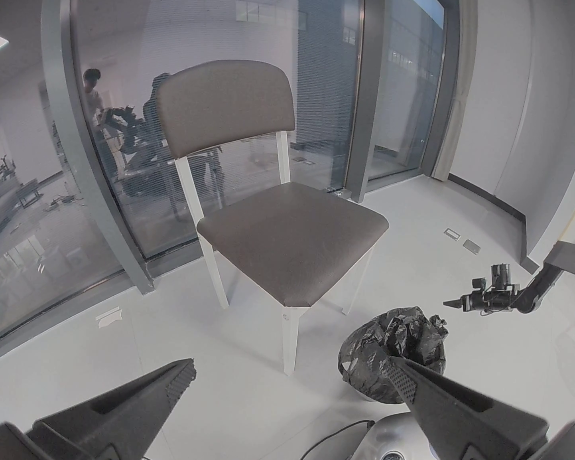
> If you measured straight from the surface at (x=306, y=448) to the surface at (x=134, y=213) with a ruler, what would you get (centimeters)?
109.1
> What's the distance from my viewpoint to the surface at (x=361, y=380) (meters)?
0.382
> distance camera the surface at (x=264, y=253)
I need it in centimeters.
39.7
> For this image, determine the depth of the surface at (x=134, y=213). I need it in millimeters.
794
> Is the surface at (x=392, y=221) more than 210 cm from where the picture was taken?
No
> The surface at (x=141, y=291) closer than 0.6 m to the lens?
No
